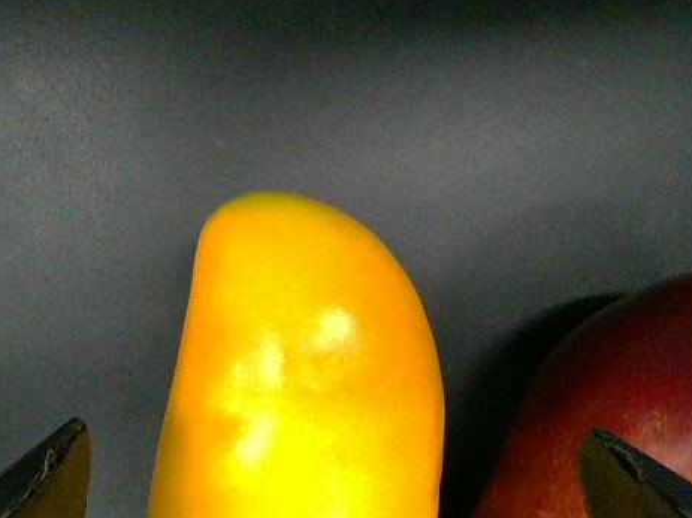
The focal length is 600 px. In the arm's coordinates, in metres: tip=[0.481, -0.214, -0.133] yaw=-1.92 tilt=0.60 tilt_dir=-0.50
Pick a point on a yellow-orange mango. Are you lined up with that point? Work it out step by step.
Yellow-orange mango: pixel (293, 439)
Going straight down, the gripper lands at: (326, 440)
Offset right in the image ≈ -0.005 m
Offset up in the image ≈ 0.000 m
Image right, in the arm's axes = (cos(yaw), sin(yaw)) = (cos(-1.92), sin(-1.92)) = (-0.342, -0.940)
Image up, in the arm's axes = (-sin(yaw), cos(yaw)) = (0.940, -0.342)
Move = offset right * image right + offset up * image up = -0.005 * (-0.342, -0.940) + 0.000 * (0.940, -0.342) = (0.002, 0.005) m
Goal = tip + move = (0.481, -0.214) + (0.002, 0.005) = (0.483, -0.209) m
Distance to move = sqrt(0.002^2 + 0.005^2) = 0.005 m
Lined up (within 0.02 m)? 0.005 < 0.02, so yes
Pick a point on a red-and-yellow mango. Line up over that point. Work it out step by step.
Red-and-yellow mango: pixel (538, 514)
Going straight down, the gripper lands at: (326, 440)
Offset right in the image ≈ 0.049 m
Offset up in the image ≈ -0.018 m
Image right, in the arm's axes = (cos(yaw), sin(yaw)) = (cos(-1.92), sin(-1.92)) = (-0.342, -0.940)
Image up, in the arm's axes = (-sin(yaw), cos(yaw)) = (0.940, -0.342)
Move = offset right * image right + offset up * image up = 0.049 * (-0.342, -0.940) + (-0.018) * (0.940, -0.342) = (-0.034, -0.040) m
Goal = tip + move = (0.481, -0.214) + (-0.034, -0.040) = (0.447, -0.254) m
Distance to move = sqrt((-0.034)^2 + (-0.040)^2) = 0.052 m
Lined up before the move (within 0.02 m)? 0.052 >= 0.02, so no
